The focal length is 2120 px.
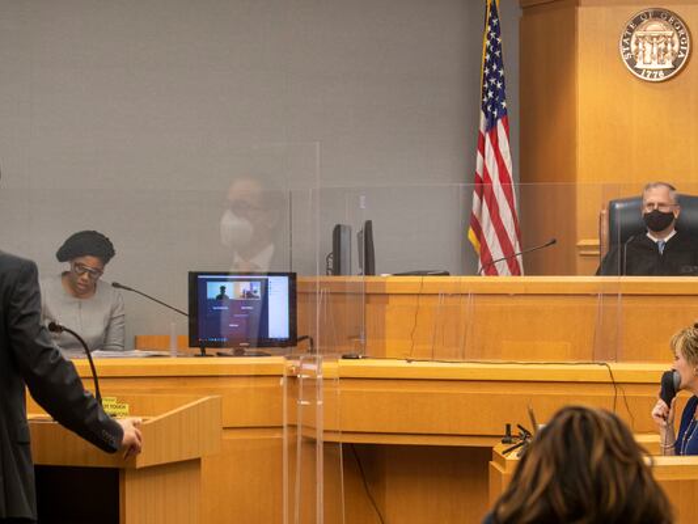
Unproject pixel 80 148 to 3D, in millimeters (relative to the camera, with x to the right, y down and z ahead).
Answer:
(-1774, -749, 14008)

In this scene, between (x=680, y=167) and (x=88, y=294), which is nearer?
(x=88, y=294)

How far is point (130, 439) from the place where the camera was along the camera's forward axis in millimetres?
5565

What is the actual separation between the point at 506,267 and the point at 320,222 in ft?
3.38

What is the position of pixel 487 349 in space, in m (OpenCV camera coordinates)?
(0.62, 0.39, 9.43)

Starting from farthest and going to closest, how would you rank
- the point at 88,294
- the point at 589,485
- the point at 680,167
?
the point at 680,167
the point at 88,294
the point at 589,485

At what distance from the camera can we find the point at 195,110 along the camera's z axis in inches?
582

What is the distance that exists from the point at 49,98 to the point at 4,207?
6.25 meters

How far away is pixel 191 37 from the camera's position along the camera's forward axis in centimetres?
1480

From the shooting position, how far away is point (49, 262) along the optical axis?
27.5 feet

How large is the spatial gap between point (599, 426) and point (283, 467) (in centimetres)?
527

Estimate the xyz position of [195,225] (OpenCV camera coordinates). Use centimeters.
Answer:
(-62, -14, 853)

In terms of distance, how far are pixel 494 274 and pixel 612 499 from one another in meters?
6.42

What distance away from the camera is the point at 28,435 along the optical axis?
500 centimetres

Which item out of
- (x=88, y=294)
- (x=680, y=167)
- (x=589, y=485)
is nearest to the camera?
(x=589, y=485)

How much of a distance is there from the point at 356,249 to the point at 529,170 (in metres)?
5.58

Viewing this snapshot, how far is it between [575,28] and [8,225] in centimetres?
639

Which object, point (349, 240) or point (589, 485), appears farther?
point (349, 240)

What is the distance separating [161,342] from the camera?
8474mm

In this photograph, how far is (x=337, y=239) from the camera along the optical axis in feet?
30.4

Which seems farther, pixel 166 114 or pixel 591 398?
pixel 166 114

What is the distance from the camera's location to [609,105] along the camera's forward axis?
1401 cm

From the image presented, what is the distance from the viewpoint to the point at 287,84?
49.0 feet
